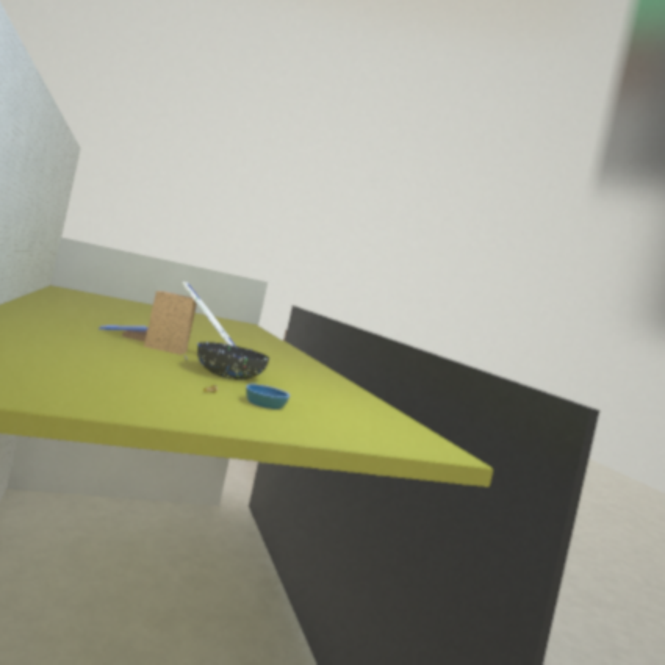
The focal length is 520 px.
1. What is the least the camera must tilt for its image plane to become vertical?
approximately 4°
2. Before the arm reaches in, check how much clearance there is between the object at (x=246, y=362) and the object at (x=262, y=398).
approximately 9.1 cm
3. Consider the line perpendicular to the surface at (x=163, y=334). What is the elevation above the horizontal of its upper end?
approximately 0°
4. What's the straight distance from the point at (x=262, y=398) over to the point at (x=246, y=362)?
approximately 16.3 cm
